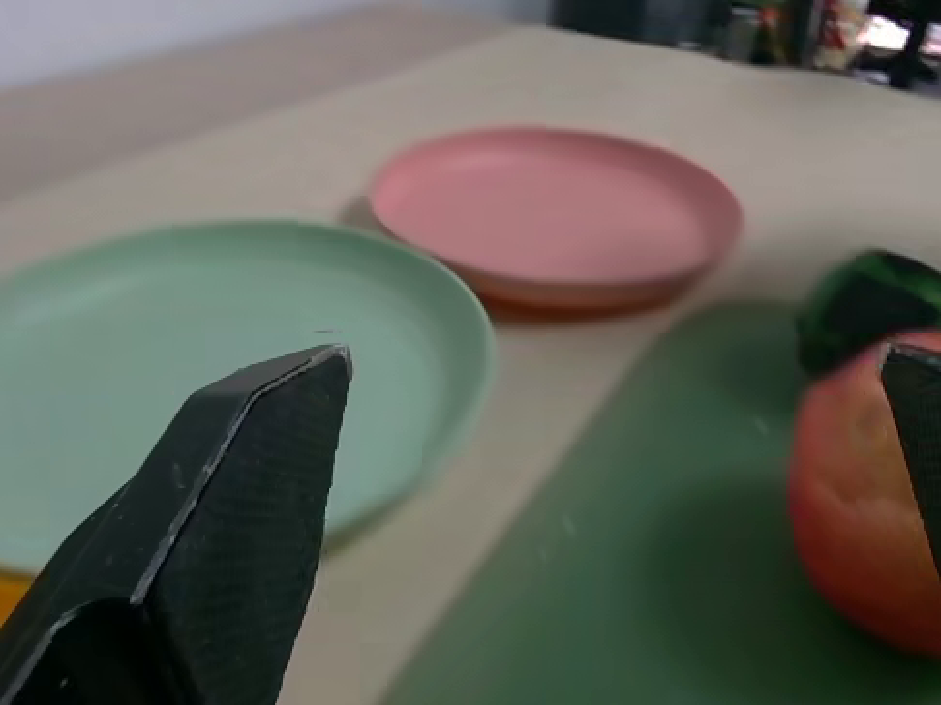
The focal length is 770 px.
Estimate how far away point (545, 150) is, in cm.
46.4
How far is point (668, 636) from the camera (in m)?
0.20
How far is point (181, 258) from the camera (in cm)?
31.8
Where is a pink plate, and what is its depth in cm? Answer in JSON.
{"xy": [581, 186], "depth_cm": 43.6}
